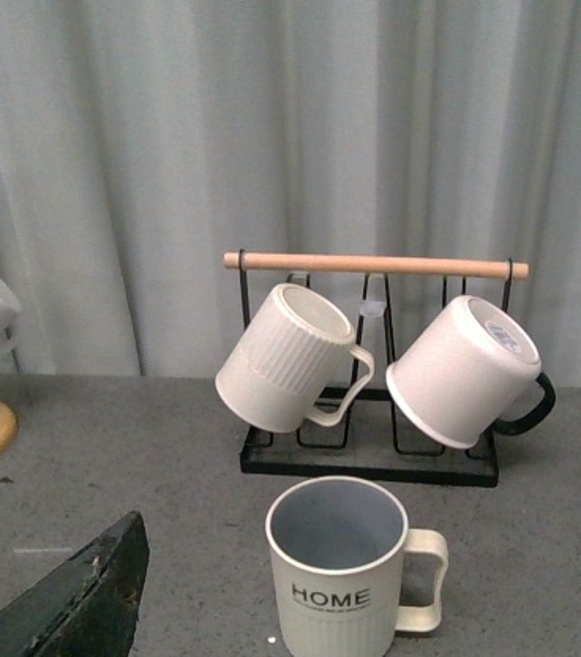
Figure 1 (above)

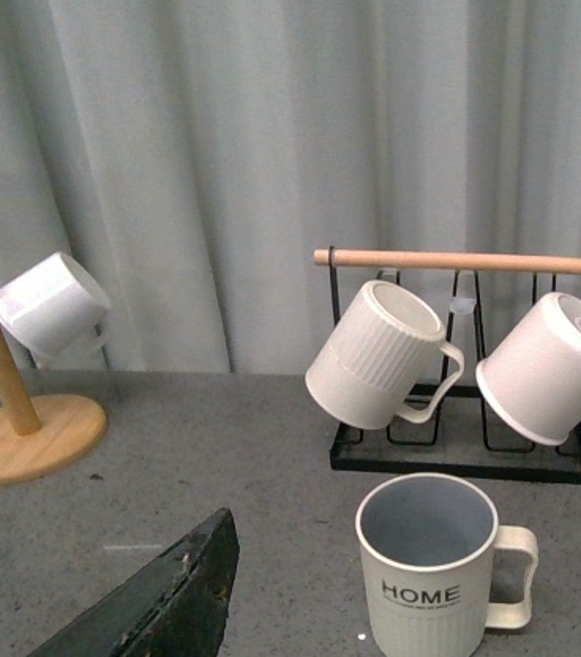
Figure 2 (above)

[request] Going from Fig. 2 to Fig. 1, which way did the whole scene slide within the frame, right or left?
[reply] left
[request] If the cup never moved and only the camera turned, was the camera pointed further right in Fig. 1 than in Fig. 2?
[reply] yes
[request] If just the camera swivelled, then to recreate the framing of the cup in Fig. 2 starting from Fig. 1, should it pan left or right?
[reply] left
